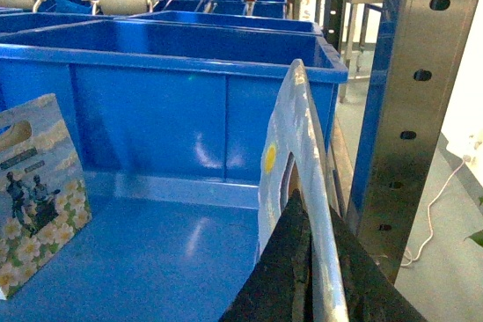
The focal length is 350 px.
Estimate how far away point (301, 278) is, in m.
0.068
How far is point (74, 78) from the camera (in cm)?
41.0
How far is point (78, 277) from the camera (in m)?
0.338
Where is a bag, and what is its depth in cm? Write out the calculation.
Position in the image: (37, 208)
Opposite edges: (38, 98), (38, 269)
Size in pixels = 269 - 98 = 171 px
Physical size ≈ 16.6 cm
Distance from the camera = focal length × physical size / size in pixels = 350 × 16.6 / 171 = 34.0 cm
